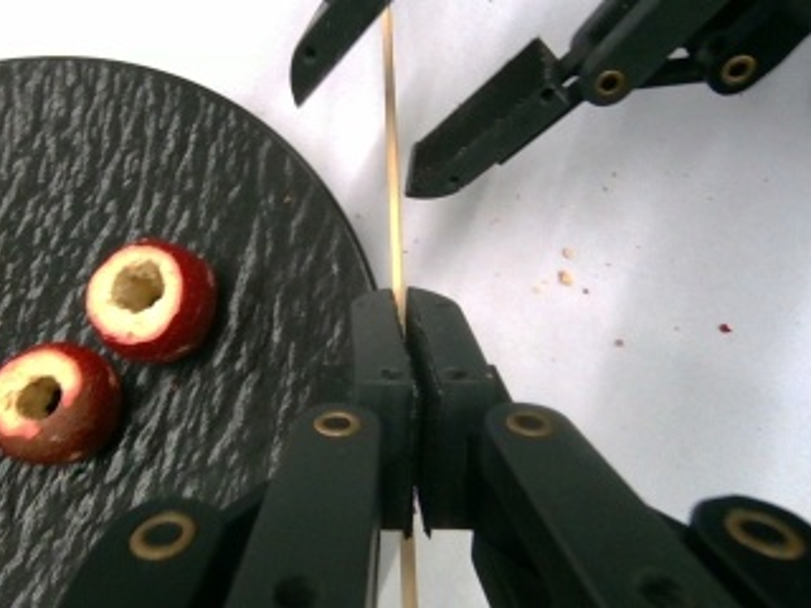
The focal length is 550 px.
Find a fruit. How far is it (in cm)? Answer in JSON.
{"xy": [150, 297], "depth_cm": 13.9}
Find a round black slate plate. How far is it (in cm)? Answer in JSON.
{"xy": [3, 168], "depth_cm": 16.3}
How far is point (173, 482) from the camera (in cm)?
13.4
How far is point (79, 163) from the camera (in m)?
0.16
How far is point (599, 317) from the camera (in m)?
0.15
